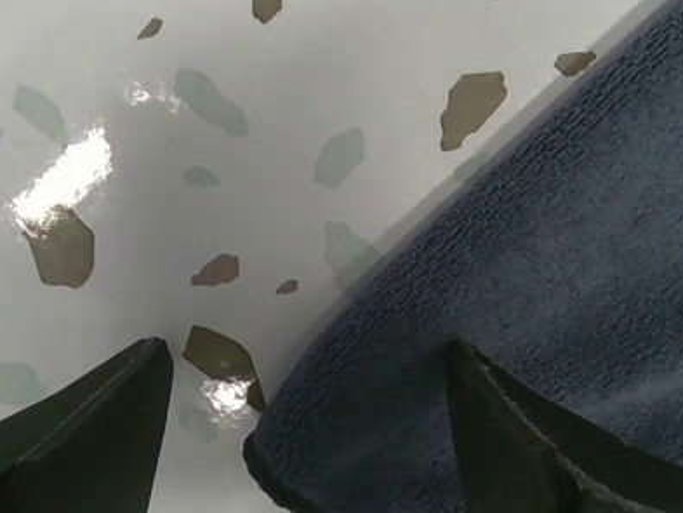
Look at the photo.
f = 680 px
est. distance point (374, 68) to point (388, 197) (m) = 0.027
depth at point (576, 277) (m) = 0.151
sensor-to-point (263, 477) distance (m) = 0.151
lens-to-point (374, 68) distance (m) = 0.138
point (313, 463) z distance from camera (m) = 0.153
